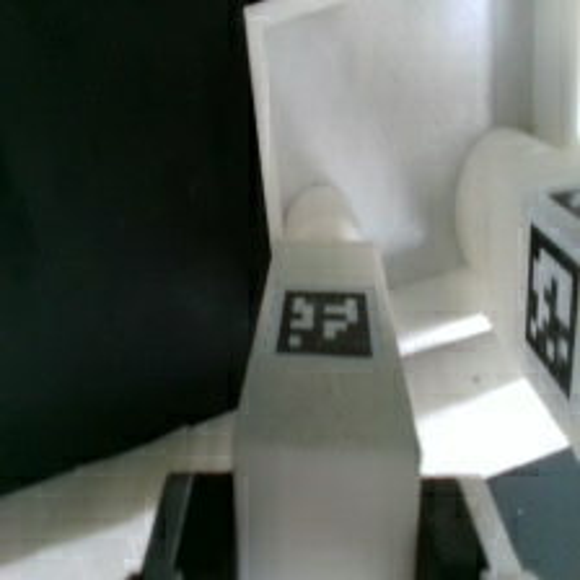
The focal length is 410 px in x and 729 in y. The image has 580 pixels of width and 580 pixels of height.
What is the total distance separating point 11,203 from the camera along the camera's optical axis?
0.156 metres

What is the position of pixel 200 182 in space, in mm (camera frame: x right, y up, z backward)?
(-36, 22, -156)

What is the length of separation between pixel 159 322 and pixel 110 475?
42 mm

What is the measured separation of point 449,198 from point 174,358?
116 mm

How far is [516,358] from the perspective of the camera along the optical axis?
12.8cm

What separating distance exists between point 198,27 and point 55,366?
0.322ft

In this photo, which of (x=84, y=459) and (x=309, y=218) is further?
(x=84, y=459)

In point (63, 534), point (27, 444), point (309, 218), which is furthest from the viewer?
point (27, 444)

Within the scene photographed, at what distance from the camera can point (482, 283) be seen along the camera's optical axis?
0.494 feet

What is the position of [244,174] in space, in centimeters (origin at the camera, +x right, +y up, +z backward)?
(-1.9, 2.4, -15.6)

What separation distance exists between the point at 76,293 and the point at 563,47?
0.607ft

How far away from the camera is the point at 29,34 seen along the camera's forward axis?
0.144m

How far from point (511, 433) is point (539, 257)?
0.163ft

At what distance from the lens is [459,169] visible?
15.7 cm

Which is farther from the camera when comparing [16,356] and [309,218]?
[16,356]

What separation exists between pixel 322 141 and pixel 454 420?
0.241 feet

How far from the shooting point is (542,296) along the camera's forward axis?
0.112 metres

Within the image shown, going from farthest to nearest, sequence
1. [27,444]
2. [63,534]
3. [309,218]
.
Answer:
[27,444], [63,534], [309,218]

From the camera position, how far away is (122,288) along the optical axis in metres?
0.164

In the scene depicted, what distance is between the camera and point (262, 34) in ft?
0.477

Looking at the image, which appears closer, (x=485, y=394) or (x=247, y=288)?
(x=485, y=394)

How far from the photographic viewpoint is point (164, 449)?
171mm

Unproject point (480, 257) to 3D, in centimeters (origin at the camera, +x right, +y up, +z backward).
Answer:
(6.8, 0.6, -15.0)
